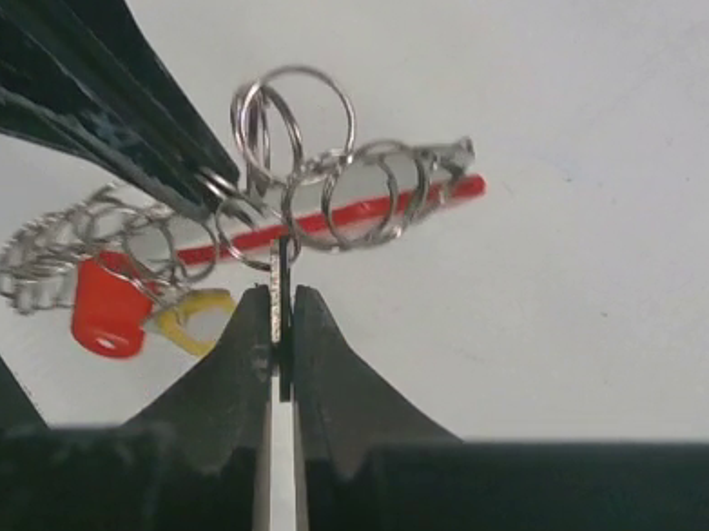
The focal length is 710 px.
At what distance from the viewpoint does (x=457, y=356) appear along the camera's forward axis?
37.2cm

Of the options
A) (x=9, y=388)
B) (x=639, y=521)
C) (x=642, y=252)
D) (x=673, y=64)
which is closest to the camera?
(x=639, y=521)

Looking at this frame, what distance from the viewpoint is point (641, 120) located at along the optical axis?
1.408 ft

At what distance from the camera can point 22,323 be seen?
34.1cm

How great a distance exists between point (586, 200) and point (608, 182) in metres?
0.018

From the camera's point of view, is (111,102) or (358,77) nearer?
(111,102)

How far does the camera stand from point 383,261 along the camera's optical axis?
0.380 m

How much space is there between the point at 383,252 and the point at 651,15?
0.240 m

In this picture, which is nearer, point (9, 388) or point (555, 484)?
point (555, 484)

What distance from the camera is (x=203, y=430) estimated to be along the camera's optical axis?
0.077 m

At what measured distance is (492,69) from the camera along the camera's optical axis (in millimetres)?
423

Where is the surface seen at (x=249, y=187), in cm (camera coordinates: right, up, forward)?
(-2.4, 1.8, 15.7)

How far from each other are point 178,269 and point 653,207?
0.326 m

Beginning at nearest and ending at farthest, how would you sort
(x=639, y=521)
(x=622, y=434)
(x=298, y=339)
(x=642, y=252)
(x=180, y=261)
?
(x=639, y=521) < (x=298, y=339) < (x=180, y=261) < (x=622, y=434) < (x=642, y=252)

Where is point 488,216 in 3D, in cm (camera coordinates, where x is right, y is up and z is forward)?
(7.3, 2.8, 39.7)

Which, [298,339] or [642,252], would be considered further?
[642,252]

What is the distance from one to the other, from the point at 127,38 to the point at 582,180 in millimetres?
339

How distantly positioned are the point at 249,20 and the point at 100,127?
1.016 ft

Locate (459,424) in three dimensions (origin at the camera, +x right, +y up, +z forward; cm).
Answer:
(5.1, -7.9, 36.3)

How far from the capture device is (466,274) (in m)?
0.385

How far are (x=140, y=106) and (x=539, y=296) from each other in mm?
301

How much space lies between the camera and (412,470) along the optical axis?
34 mm

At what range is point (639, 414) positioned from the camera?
37.9cm
